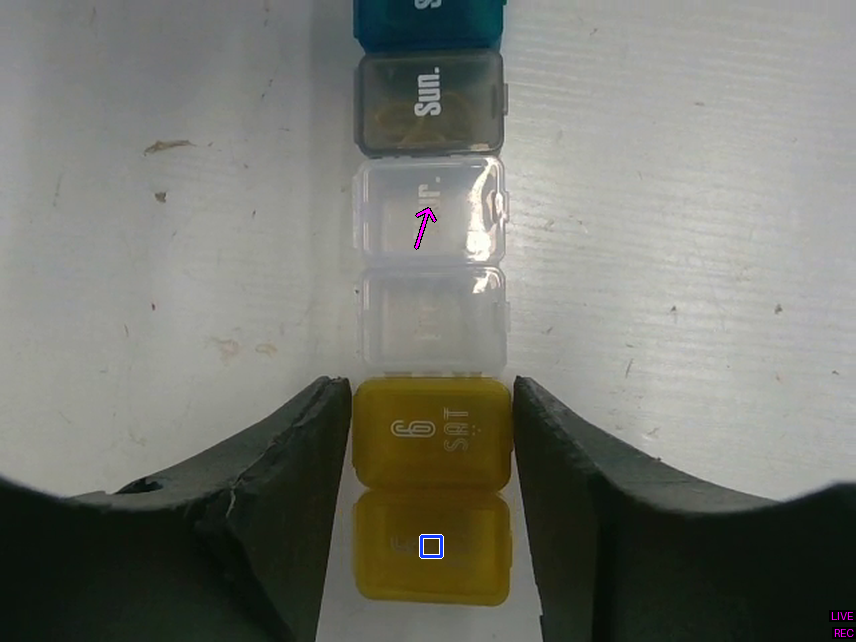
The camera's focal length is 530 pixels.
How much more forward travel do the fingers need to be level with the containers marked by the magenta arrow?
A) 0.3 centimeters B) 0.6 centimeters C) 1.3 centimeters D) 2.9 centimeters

D)

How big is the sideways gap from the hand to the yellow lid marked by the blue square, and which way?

0.1 centimeters right

